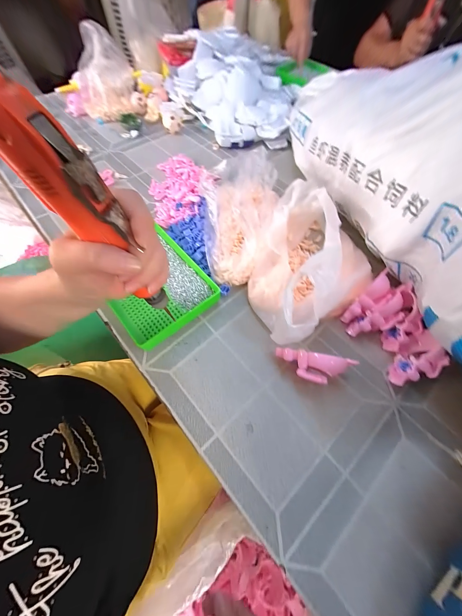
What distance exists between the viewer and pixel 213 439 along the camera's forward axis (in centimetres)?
27.9

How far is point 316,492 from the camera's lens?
25.5 cm

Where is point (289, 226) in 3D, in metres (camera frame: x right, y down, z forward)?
(0.112, -0.155, 0.410)

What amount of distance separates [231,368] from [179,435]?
14.2cm

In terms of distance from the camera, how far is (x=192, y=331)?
1.138 feet

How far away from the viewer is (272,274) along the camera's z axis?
361 millimetres

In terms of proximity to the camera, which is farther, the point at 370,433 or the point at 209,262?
the point at 209,262

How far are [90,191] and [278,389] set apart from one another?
0.300 metres

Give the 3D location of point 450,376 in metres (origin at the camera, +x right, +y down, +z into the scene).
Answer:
(0.319, 0.099, 0.311)

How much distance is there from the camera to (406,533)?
240 mm

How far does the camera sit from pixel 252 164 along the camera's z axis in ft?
1.214

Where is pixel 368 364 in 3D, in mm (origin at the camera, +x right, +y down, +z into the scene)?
(212, 86, 329)

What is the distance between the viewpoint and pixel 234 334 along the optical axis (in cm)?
34.5

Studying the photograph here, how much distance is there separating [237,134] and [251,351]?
583 millimetres

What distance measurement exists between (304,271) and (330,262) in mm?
31

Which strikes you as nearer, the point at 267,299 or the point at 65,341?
the point at 267,299

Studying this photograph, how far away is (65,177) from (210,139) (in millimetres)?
629

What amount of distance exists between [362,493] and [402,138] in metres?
0.449

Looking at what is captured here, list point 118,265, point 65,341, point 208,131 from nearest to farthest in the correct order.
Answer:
1. point 118,265
2. point 65,341
3. point 208,131

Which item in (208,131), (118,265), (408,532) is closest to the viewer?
(118,265)

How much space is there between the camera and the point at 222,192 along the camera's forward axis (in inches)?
16.13

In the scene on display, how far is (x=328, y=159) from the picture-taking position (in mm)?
390

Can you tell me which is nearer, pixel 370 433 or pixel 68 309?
pixel 68 309
